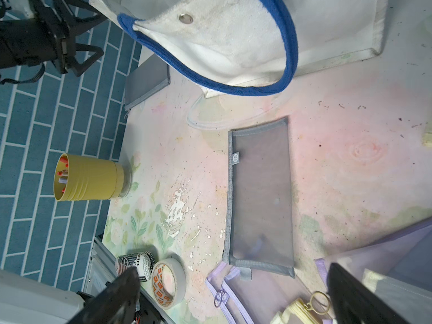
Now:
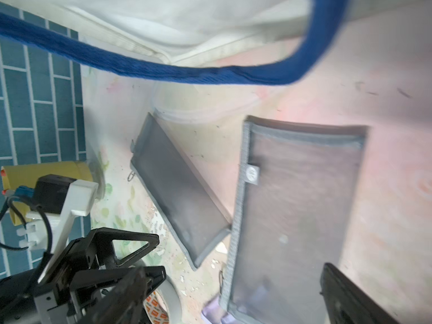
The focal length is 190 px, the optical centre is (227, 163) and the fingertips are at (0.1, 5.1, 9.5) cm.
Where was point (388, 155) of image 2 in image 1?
[336, 138]
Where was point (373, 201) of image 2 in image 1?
[330, 166]
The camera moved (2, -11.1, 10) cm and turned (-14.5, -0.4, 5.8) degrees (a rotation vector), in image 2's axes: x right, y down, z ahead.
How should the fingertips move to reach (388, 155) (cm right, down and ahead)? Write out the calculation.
In image 1: (336, 138)
Lens distortion: small
Without the rotation = (336, 138) rotated by (14.5, 0.4, -5.8) degrees = (340, 74)
Shift in y = 74 - 155 = -81 px
Pixels from centre = 74 - 163 = -89 px
Depth = (focal length * move down - pixels from centre * move ahead) / shift = (190 * (-11.1) - (-89) * 10) / (-81) = (-2109 - (-890)) / (-81) = -1219 / (-81) = 15.0 cm
Right of the camera = (x - centre x) * depth / focal length = (388 - 227) * 15.0 / 190 = 12.7 cm
Down from the camera = (y - centre y) * depth / focal length = (155 - 163) * 15.0 / 190 = -0.6 cm
Offset = (right, down, depth) - fingertips = (12.7, -0.6, 15.0) - (0.1, 5.1, 9.5) = (12.6, -5.7, 5.5) cm
Between the fingers? no
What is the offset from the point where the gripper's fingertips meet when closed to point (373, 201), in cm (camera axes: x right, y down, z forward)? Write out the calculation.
In image 1: (330, 166)
Lens distortion: small
Without the rotation = (330, 166) rotated by (14.5, 0.4, -5.8) degrees = (333, 106)
Shift in y = 106 - 201 = -95 px
Pixels from centre = 106 - 163 = -57 px
Depth = (focal length * move down - pixels from centre * move ahead) / shift = (190 * (-11.1) - (-57) * 10) / (-95) = (-2109 - (-570)) / (-95) = -1539 / (-95) = 16.2 cm
Right of the camera ~ 12.4 cm
Down from the camera ~ 2.9 cm
Offset = (right, down, depth) - fingertips = (12.4, 2.9, 16.2) - (0.1, 5.1, 9.5) = (12.3, -2.2, 6.7) cm
Between the fingers? no
